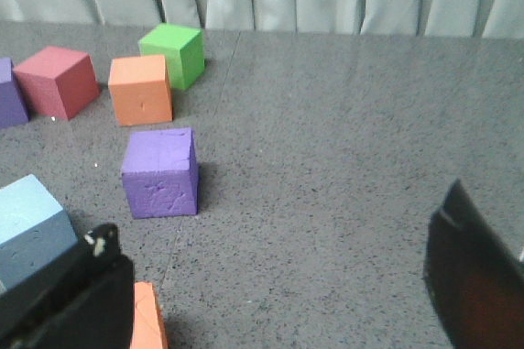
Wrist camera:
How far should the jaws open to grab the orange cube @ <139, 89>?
6.4 centimeters

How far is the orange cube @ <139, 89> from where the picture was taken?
50.6 centimeters

